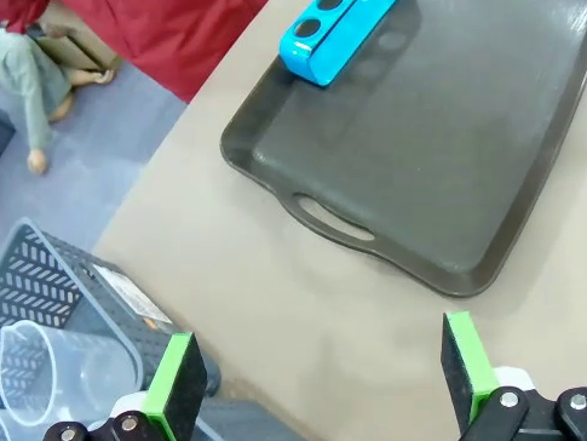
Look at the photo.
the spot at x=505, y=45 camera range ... 37.7cm
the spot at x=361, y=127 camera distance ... 40.6cm
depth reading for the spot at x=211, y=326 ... 40.6cm
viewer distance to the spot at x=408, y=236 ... 36.1cm
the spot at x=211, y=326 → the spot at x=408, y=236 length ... 20.0cm
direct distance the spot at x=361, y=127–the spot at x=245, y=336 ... 22.1cm
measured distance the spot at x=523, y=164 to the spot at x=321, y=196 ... 18.4cm
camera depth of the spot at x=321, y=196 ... 40.0cm
